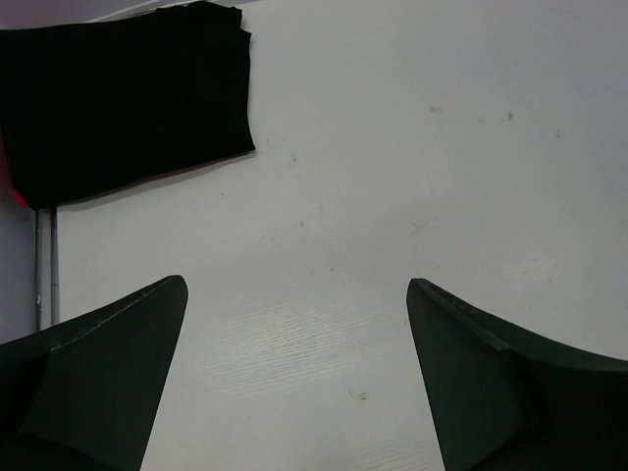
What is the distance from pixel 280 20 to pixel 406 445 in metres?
0.555

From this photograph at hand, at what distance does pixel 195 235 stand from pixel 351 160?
20.1cm

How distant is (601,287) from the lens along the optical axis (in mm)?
399

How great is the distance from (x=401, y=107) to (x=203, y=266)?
31.2 centimetres

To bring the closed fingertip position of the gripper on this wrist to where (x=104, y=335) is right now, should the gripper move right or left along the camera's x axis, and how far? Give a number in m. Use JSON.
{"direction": "left", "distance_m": 0.045}

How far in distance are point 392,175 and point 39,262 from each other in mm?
421

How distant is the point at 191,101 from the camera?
44.0 centimetres

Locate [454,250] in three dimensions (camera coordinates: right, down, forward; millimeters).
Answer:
(158, 10, 416)

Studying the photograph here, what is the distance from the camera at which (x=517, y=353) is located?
0.074 metres

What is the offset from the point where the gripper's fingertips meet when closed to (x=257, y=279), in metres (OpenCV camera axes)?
(-0.050, 0.023, 0.261)

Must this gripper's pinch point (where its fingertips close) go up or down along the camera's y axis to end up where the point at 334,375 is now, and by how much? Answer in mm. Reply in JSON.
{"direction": "down", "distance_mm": 113}

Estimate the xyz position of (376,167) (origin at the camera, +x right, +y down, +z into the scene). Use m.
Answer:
(0.079, -0.088, 0.454)

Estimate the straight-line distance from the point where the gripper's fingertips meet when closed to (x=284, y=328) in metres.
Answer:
0.253

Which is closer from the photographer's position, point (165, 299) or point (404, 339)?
point (165, 299)

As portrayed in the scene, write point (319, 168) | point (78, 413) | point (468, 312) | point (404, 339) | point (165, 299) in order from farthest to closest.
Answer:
point (319, 168), point (404, 339), point (165, 299), point (468, 312), point (78, 413)

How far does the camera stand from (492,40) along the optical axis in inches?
20.54

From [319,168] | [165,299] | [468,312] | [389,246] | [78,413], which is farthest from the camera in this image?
[319,168]

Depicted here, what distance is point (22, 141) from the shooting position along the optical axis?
1.358ft

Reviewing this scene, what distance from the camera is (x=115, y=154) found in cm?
42.7

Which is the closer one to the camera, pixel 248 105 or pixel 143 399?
pixel 143 399

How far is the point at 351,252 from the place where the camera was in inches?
16.45

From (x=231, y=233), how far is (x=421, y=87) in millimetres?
307

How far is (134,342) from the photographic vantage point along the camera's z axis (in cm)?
10.8

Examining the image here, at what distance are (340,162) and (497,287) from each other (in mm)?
222

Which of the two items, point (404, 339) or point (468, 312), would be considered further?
point (404, 339)

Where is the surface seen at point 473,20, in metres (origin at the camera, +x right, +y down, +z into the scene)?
(0.231, -0.314, 0.536)

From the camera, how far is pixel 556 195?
437mm
